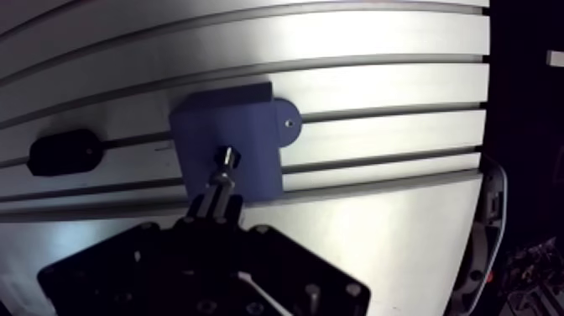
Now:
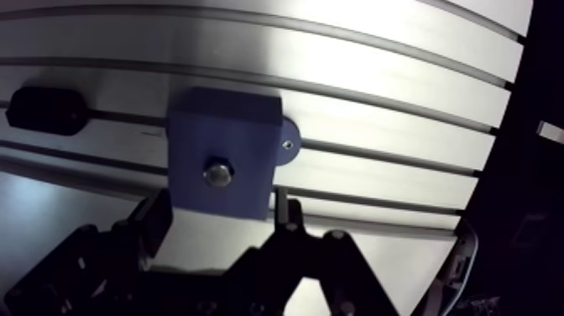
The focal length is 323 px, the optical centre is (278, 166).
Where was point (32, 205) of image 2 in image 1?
[71, 246]
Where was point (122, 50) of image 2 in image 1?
[117, 80]
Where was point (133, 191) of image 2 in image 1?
[160, 207]
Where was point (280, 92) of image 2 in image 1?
[269, 76]
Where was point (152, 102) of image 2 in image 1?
[156, 118]
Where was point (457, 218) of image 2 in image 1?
[478, 154]
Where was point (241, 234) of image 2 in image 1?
[271, 222]
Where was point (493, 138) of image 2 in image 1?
[487, 66]
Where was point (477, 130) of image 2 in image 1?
[470, 63]
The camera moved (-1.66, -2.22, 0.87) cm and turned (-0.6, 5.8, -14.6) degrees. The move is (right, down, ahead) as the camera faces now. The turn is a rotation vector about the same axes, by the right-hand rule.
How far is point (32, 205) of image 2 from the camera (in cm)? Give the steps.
Same point in image 1: (71, 246)
Lens distortion: too large to triangulate
Depth ~ 30.5 cm
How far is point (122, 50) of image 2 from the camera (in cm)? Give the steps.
Same point in image 1: (117, 80)
Lens distortion: too large to triangulate
Depth ~ 24.2 cm
